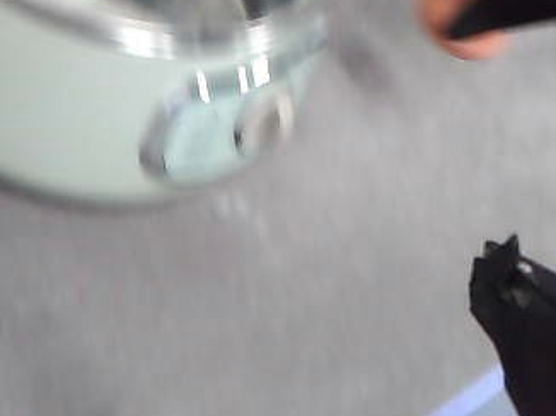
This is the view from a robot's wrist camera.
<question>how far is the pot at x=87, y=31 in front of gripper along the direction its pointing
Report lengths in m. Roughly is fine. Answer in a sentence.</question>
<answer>The pot at x=87, y=31 lies ahead of the gripper tips, along the gripper axis, by 0.20 m.</answer>
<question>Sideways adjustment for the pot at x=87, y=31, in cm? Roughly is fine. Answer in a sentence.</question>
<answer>To line the gripper up with the pot at x=87, y=31, it needs to move 5 cm to the left.</answer>
